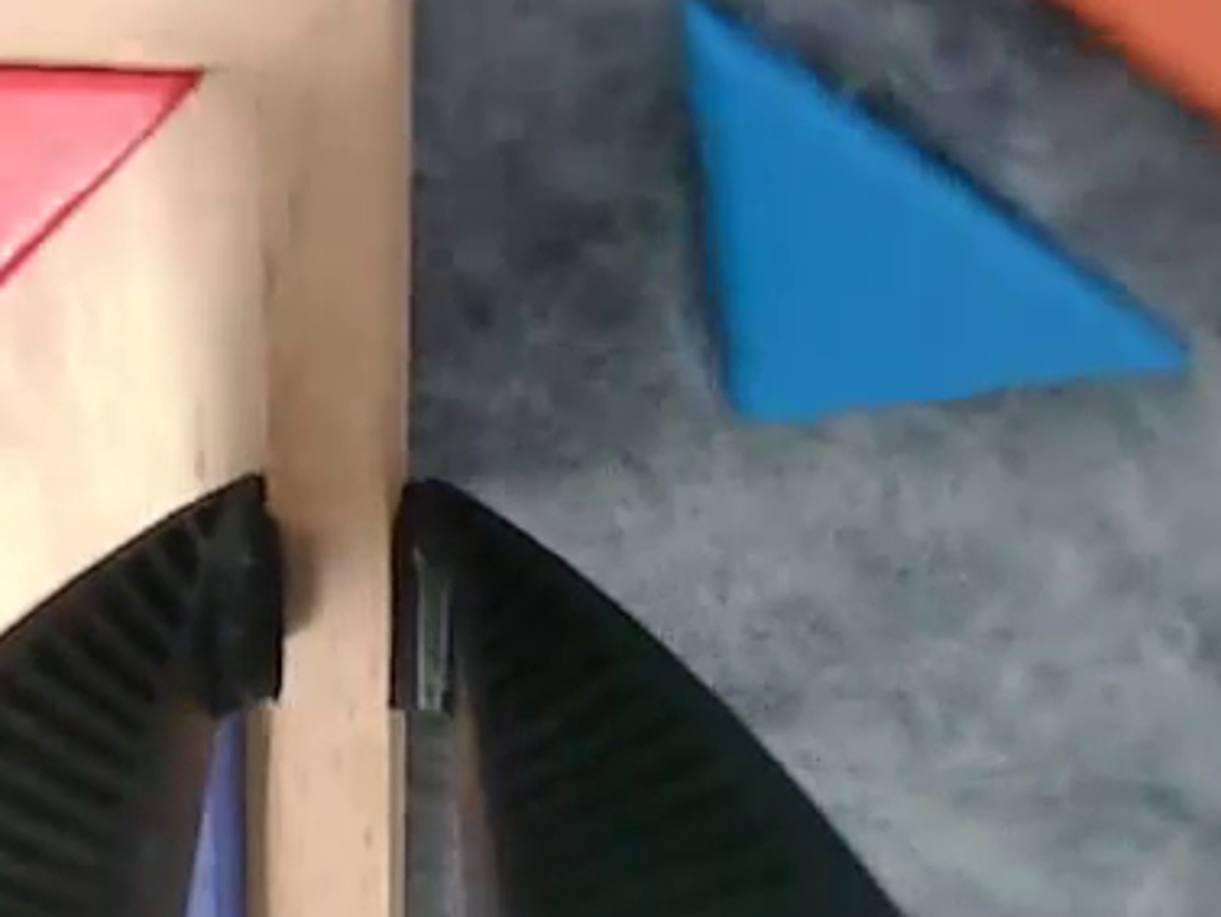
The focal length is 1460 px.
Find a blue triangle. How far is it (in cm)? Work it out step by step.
Pixel: (872, 247)
Edges: (771, 419), (948, 163)
Size in the image = sqrt((948 - 771)**2 + (419 - 163)**2) = 311 px
Physical size ~ 2.4 cm
Distance = focal length * physical size / size in the image = 1460 * 2.4 / 311 = 11.3 cm
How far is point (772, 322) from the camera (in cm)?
11.2
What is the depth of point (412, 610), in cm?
11.3
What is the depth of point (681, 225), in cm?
11.8
